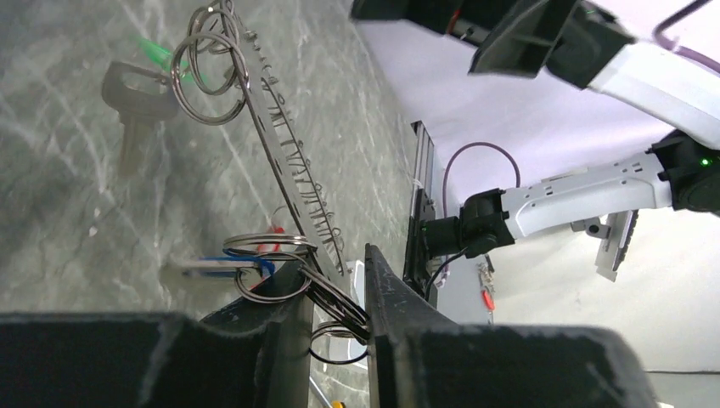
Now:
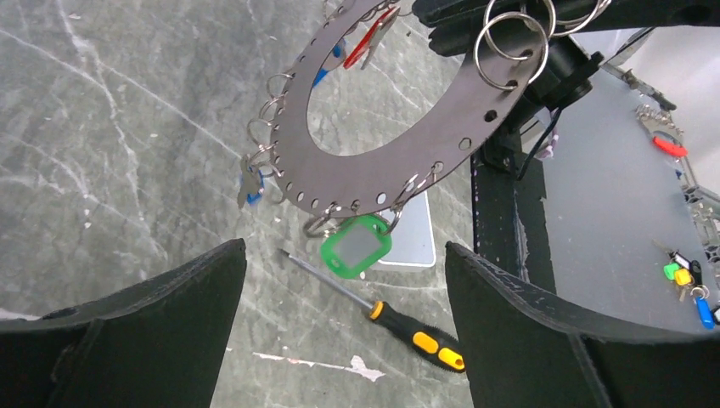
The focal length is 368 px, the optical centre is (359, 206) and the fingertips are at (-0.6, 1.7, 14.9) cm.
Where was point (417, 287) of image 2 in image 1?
[356, 389]
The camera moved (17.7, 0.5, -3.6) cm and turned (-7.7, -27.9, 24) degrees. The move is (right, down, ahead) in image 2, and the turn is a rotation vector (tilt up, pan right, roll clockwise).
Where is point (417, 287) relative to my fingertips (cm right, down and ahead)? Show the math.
In image 1: (356, 389)
Lens distortion: small
With the camera's turn undone = (356, 389) rotated by (7.7, 27.9, -24) degrees = (618, 301)
Parallax in x = 618 - 417 = 201 px
Pixels from centre = 618 - 359 = 259 px
Depth = (focal length * move right - pixels from centre * move ahead) / parallax = (368 * 17.7 - 259 * (-3.6)) / 201 = (6513.6 - (-932.4)) / 201 = 7446 / 201 = 37.0 cm
Right of the camera = (x - centre x) * depth / focal length = (417 - 359) * 37.0 / 368 = 5.8 cm
Down from the camera = (y - centre y) * depth / focal length = (287 - 206) * 37.0 / 368 = 8.1 cm
From the fingertips = (right, down, depth) - fingertips = (5.8, 8.1, 37.0) - (-0.6, 1.7, 14.9) = (6.4, 6.4, 22.1) cm
Between the fingers? no
